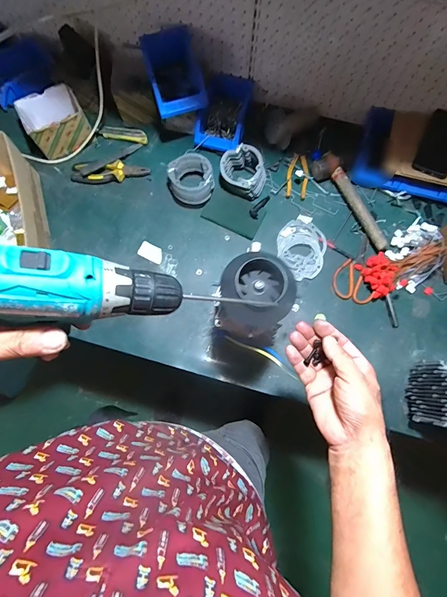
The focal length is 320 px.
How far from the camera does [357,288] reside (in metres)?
0.765

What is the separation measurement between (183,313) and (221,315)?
225 millimetres

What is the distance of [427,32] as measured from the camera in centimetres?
61.8

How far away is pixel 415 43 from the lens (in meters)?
0.642

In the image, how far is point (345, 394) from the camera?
0.365 meters

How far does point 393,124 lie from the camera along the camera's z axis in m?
0.764

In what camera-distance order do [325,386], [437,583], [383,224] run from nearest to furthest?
[325,386]
[383,224]
[437,583]

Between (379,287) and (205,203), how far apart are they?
0.462 metres

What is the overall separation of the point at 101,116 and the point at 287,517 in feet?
5.120

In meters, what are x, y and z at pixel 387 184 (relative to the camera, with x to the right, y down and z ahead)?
(0.404, -0.280, 0.794)

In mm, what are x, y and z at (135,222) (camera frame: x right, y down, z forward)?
(-223, -193, 822)

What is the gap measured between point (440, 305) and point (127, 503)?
78.1 cm

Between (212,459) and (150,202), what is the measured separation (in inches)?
25.38

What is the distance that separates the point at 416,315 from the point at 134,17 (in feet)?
3.173

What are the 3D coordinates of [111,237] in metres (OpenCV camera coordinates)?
(-0.286, -0.156, 0.820)

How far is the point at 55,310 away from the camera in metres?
0.243

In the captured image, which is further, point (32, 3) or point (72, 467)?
point (32, 3)

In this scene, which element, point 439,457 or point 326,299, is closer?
point 326,299

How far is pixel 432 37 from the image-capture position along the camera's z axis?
0.623 metres

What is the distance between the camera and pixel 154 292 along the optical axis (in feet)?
0.911

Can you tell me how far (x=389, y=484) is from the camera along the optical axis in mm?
332

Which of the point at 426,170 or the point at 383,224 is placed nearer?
the point at 426,170

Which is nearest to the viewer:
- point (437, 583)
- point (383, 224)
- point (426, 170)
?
point (426, 170)
